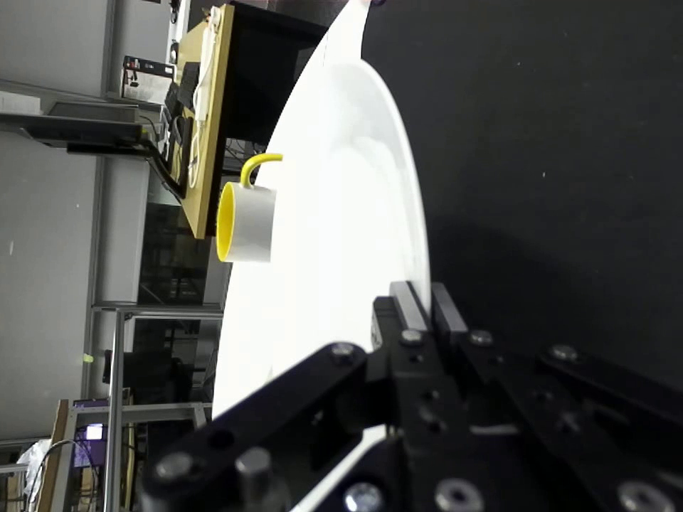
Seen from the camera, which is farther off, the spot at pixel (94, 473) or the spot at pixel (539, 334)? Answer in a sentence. The spot at pixel (94, 473) is further away.
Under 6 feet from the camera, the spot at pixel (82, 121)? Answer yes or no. Yes.
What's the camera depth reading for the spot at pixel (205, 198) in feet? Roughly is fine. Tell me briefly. Somewhere near 4 feet.
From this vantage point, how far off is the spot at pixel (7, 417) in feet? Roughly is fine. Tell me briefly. 12 feet or so.
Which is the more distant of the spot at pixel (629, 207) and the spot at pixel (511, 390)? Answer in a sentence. The spot at pixel (629, 207) is further away.
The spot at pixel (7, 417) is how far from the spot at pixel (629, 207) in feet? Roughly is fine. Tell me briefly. 15 feet
